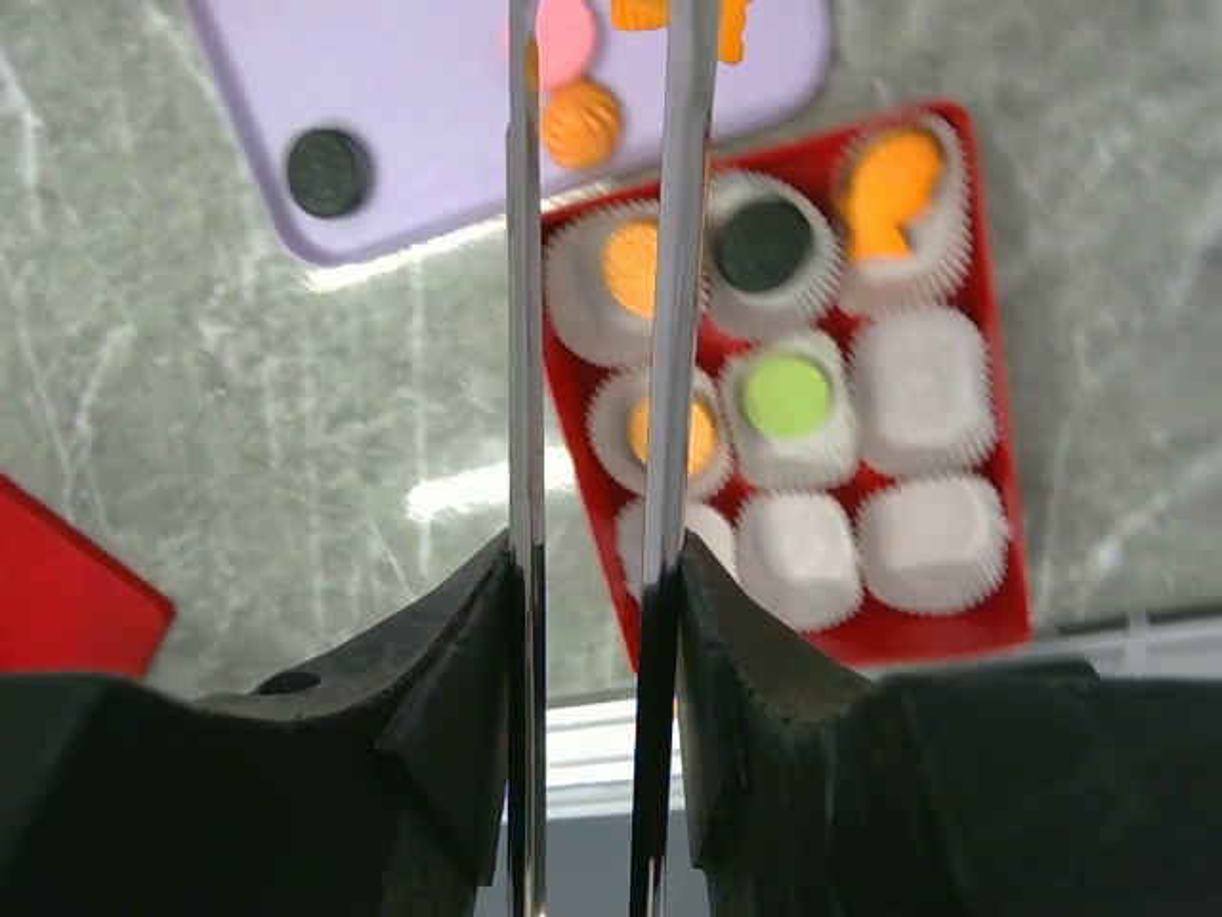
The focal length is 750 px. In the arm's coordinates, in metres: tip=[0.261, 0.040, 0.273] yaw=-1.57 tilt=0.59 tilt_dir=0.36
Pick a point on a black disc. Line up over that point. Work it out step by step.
Black disc: at (766, 243)
Spot straight below the gripper: (730, 339)
Offset right in the picture ≈ 0.014 m
Offset up in the picture ≈ 0.044 m
Picture right, in the arm's axes = (cos(yaw), sin(yaw)) = (cos(-1.57), sin(-1.57)) = (0.001, -1.000)
Picture up, in the arm's axes = (-sin(yaw), cos(yaw)) = (1.000, 0.001)
Move = offset right × picture right + offset up × picture up = 0.014 × (0.001, -1.000) + 0.044 × (1.000, 0.001) = (0.044, -0.014) m
Goal = tip + move = (0.261, 0.040) + (0.044, -0.014) = (0.305, 0.026) m
Length of the move = √(0.044² + (-0.014)²) = 0.046 m
Lined up before the move (within 0.02 m)? 0.046 ≥ 0.02, so no
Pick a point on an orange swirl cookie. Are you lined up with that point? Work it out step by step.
Orange swirl cookie: at (583, 119)
Spot straight below the gripper: (730, 339)
Offset right in the picture ≈ -0.076 m
Offset up in the picture ≈ 0.101 m
Picture right, in the arm's axes = (cos(yaw), sin(yaw)) = (cos(-1.57), sin(-1.57)) = (0.001, -1.000)
Picture up, in the arm's axes = (-sin(yaw), cos(yaw)) = (1.000, 0.001)
Move = offset right × picture right + offset up × picture up = -0.076 × (0.001, -1.000) + 0.101 × (1.000, 0.001) = (0.101, 0.076) m
Goal = tip + move = (0.261, 0.040) + (0.101, 0.076) = (0.362, 0.116) m
Length of the move = √(0.101² + 0.076²) = 0.126 m
Lined up (within 0.02 m)? 0.126 ≥ 0.02, so no
